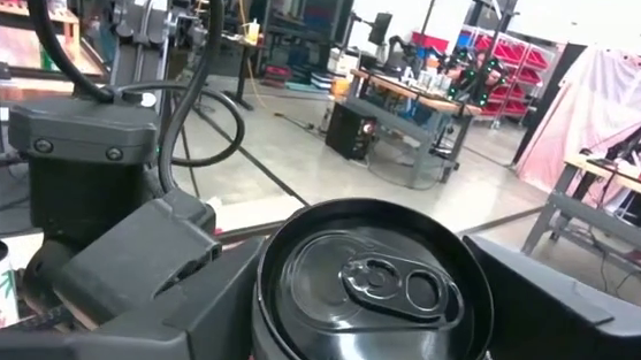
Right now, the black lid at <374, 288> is 2.3 centimetres from the gripper tips.
